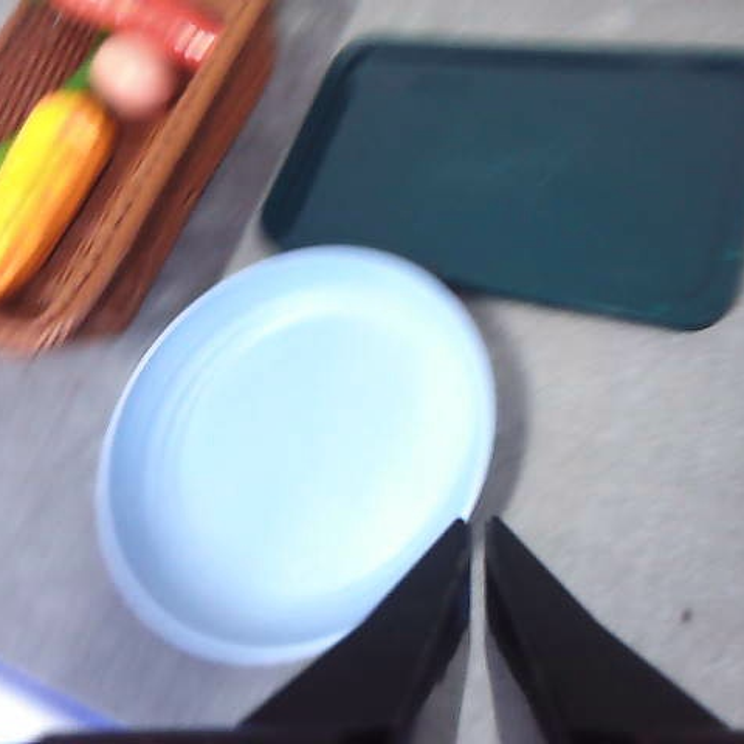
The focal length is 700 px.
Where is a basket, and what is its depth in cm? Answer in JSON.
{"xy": [154, 171], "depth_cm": 36.4}
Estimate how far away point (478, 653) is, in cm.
28.6
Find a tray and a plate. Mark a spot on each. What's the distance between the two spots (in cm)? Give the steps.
Tray: at (538, 177), depth ≈ 37.2 cm
Plate: at (299, 448), depth ≈ 34.7 cm
Gap across the image ≈ 18.6 cm
Depth gap = 37.2 - 34.7 = 2.5 cm
Straight-line distance = √(gap across the image² + depth gap²) = √(18.6² + 2.5²) = 18.8 cm
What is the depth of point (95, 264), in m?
0.348
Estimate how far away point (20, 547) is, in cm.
37.0
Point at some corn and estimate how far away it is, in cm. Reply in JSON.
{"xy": [36, 194], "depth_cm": 41.5}
